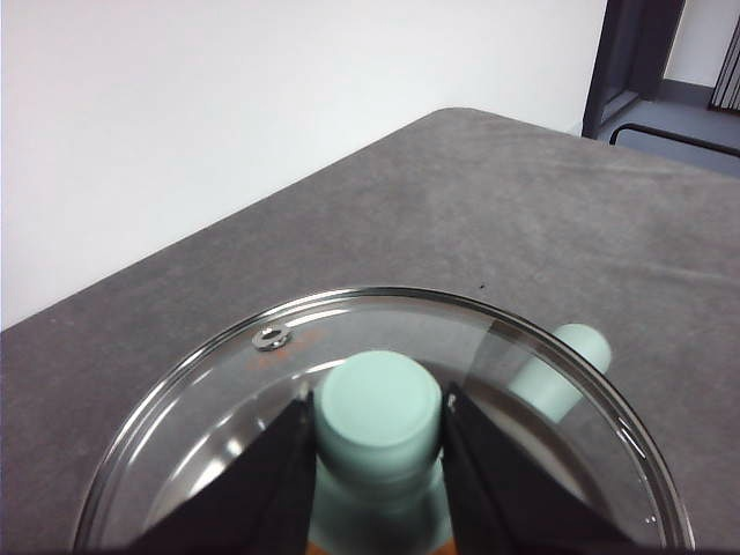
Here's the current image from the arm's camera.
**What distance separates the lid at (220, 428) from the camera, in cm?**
Approximately 17.9 cm

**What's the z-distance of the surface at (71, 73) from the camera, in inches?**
Approximately 16.3 in

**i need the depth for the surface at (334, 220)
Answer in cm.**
Approximately 57.8 cm

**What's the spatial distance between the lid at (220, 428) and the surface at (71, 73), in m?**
Approximately 0.367 m

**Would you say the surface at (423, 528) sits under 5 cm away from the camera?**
No

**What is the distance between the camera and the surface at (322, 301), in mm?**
Approximately 199 mm

